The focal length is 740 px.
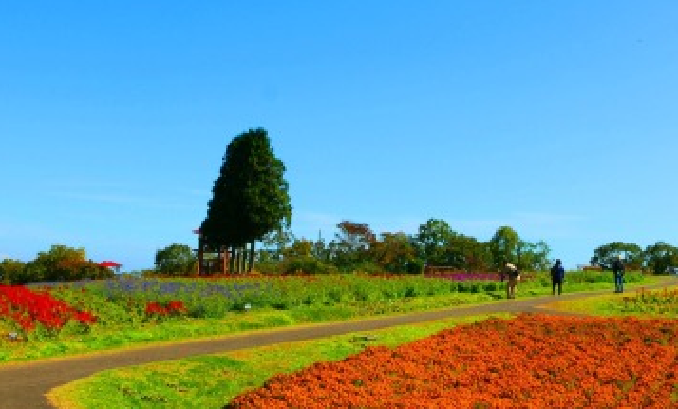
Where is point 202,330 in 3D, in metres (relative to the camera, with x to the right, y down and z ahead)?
(-4.29, 3.96, 23.54)

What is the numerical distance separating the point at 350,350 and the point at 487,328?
6.39 metres

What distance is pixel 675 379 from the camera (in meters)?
17.0

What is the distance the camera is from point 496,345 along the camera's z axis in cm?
2118

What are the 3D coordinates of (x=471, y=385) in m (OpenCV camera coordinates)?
(2.93, 3.96, 16.09)

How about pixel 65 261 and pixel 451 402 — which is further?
pixel 65 261

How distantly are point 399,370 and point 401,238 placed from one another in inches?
1885

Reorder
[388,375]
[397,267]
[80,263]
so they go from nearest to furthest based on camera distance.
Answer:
[388,375] < [80,263] < [397,267]

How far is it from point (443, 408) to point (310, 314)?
48.0 ft

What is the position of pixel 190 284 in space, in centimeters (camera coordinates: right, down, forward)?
(-699, 379, 3539)

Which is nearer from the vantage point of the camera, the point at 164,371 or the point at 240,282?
the point at 164,371

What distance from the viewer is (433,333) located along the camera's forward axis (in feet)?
78.0

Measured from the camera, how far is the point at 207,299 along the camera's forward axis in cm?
2926

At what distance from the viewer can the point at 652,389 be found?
16.0 meters

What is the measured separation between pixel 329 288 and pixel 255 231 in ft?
78.1

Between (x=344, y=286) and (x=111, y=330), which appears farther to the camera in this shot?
(x=344, y=286)

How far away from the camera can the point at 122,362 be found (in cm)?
1805

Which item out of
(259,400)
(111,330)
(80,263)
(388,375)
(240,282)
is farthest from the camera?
(80,263)

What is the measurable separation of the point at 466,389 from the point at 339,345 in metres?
5.83

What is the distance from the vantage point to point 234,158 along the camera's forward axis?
59.8m

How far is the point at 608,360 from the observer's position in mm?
19236

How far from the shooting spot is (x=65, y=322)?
22888 mm

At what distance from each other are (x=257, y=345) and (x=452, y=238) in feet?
163
